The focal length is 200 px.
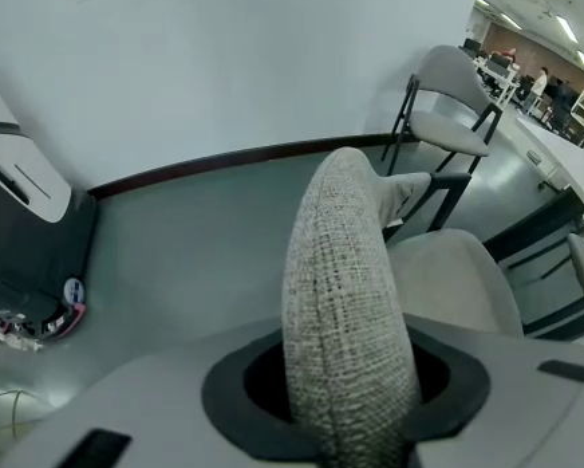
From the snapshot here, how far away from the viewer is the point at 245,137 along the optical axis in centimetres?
102.5

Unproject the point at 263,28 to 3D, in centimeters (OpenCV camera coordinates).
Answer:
(-16.3, -80.8, 58.6)

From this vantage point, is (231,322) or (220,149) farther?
(220,149)

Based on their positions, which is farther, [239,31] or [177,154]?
[177,154]

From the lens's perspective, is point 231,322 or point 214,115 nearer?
point 231,322

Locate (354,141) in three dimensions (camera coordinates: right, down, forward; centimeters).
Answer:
(39.7, -61.1, 119.4)

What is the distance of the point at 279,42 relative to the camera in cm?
64.4

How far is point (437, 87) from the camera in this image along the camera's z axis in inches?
27.96

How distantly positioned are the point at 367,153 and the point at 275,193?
0.692m

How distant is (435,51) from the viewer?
0.591m

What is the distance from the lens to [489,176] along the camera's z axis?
1.159 m

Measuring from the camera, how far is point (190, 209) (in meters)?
1.025

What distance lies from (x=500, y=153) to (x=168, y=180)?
303.1 centimetres

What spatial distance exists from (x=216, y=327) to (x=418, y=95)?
1.689 m

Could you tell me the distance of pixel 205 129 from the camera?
927mm

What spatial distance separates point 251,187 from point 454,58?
131.0cm

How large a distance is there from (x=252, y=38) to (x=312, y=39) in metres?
0.263

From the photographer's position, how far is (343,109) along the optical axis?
992mm

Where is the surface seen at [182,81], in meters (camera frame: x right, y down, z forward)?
(-0.502, -0.626, 0.701)

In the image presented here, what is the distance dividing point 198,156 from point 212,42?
0.580 m

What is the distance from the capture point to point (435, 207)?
0.987 metres
